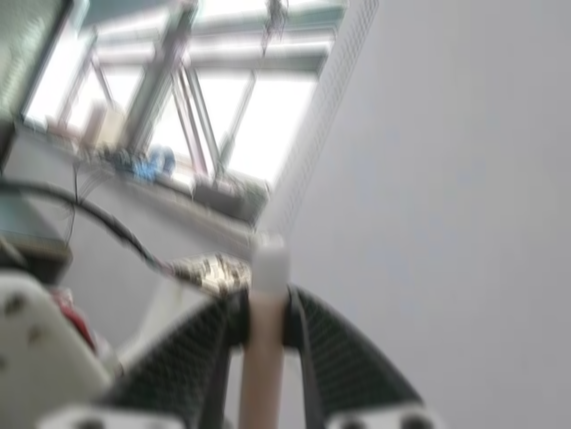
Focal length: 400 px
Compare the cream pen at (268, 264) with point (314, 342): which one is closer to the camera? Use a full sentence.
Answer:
Of point (314, 342) and the cream pen at (268, 264), the one nearer the lens is point (314, 342).
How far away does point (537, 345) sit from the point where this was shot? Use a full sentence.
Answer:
The estimated depth of point (537, 345) from the camera is 40.5 cm.
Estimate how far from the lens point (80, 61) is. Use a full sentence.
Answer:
The camera sees point (80, 61) at a depth of 227.2 cm.
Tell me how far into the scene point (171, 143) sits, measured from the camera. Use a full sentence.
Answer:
Point (171, 143) lies at roughly 137.7 cm from the camera.
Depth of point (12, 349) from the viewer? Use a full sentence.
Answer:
The camera's distance to point (12, 349) comes out to 9.8 cm.
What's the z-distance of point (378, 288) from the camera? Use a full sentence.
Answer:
The range from the camera to point (378, 288) is 52.8 cm.
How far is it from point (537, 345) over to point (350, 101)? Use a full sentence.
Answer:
A straight line from point (537, 345) to point (350, 101) would be 43.0 cm long.
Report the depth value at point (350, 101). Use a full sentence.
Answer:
From where the picture was taken, point (350, 101) is about 65.5 cm away.
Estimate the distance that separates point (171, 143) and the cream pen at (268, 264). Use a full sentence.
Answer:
distance from point (171, 143) to the cream pen at (268, 264) is roughly 134.3 cm
